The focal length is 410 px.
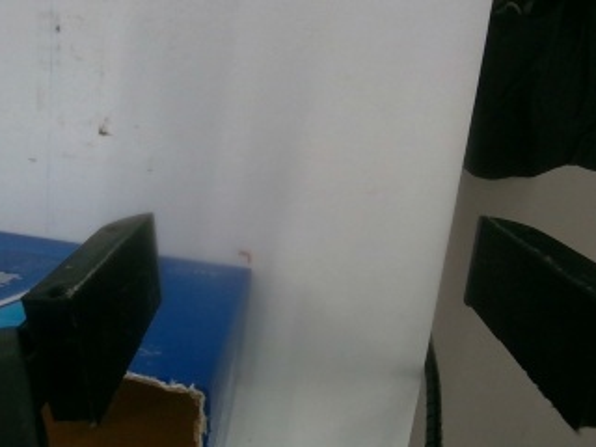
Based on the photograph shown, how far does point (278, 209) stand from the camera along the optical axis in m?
0.293

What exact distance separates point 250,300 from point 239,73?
16.4cm

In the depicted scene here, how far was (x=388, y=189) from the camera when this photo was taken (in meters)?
0.292

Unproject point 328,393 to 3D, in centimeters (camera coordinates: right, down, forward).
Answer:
(2.3, 13.3, 31.5)

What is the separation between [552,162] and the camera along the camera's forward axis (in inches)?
16.08

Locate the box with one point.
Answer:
[161,392]

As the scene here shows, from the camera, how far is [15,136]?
0.281 m

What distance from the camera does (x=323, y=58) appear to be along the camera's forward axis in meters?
0.278

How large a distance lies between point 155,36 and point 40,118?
0.103 meters

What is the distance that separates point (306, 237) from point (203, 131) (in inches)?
4.16

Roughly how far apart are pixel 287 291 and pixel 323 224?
5.7 cm

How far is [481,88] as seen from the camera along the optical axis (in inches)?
15.48

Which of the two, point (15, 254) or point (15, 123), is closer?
point (15, 254)

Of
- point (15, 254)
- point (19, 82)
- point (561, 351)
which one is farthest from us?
point (19, 82)

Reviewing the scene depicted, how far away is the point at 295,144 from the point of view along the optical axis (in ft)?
0.938

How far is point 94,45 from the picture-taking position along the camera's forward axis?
0.273 metres

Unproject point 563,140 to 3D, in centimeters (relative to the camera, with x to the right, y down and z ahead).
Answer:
(24.5, -7.7, 38.8)
